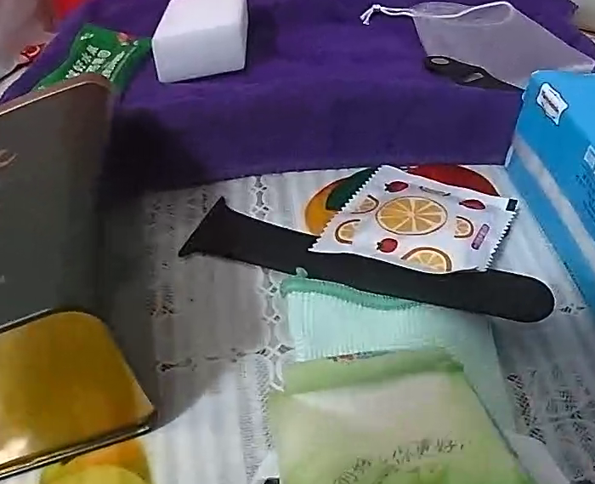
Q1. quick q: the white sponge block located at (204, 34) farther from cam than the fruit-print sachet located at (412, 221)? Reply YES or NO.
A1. YES

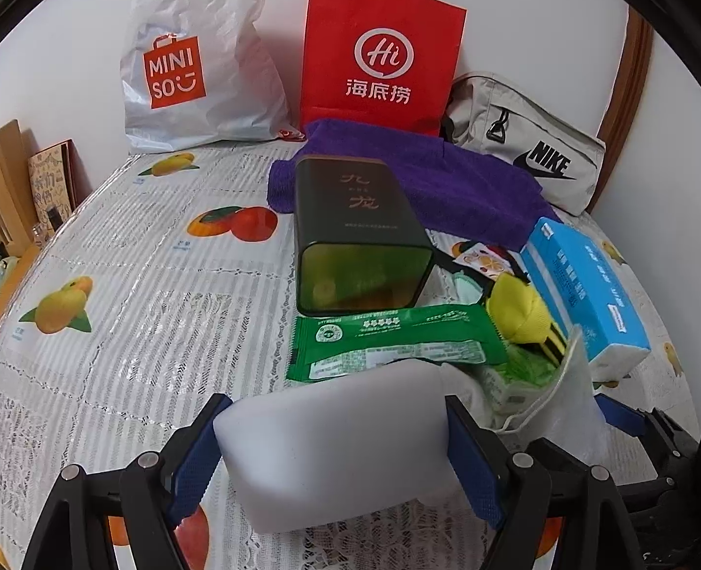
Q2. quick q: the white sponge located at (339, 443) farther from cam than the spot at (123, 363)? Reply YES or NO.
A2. NO

